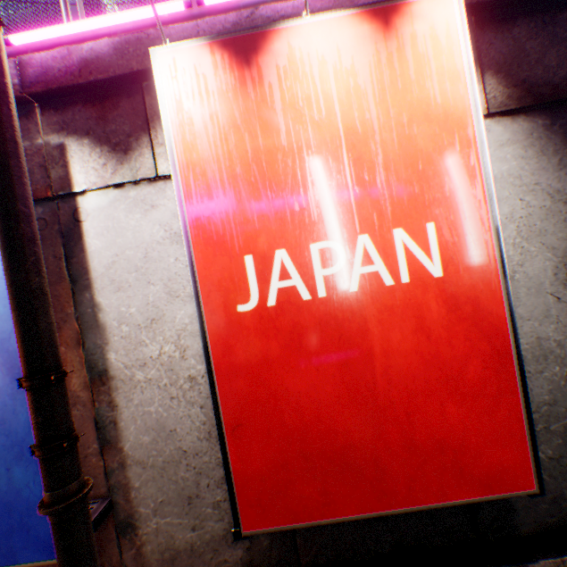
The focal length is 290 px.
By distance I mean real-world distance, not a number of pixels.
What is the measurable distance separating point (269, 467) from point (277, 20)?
433 centimetres

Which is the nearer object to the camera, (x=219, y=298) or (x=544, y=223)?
(x=219, y=298)

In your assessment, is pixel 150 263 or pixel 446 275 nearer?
pixel 446 275

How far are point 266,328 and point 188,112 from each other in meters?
2.00

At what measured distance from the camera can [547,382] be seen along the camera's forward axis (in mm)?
3088

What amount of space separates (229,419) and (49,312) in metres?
1.60

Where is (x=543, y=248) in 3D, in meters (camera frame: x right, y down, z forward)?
(2.80, -0.37, 3.07)

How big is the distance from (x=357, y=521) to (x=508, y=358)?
2.40 metres

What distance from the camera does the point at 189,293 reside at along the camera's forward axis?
3.21 m

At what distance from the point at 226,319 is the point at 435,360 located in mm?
1844

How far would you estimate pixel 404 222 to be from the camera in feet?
8.04

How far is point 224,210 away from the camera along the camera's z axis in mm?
2500

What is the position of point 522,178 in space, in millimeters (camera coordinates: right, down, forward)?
(2565, -1129, 3064)

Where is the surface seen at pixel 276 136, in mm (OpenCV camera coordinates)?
(-63, -1274, 2475)

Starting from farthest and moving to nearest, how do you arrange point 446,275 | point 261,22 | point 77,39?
point 77,39, point 261,22, point 446,275

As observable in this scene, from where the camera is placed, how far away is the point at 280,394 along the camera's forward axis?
251 cm

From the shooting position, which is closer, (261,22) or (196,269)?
(196,269)

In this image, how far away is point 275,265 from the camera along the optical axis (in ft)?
8.18

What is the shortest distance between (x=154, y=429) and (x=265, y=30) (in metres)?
4.13

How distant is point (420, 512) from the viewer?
316 centimetres

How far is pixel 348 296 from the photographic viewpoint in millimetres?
2476

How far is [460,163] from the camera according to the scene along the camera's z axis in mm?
2428

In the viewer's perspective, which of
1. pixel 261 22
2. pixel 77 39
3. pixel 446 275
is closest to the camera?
pixel 446 275
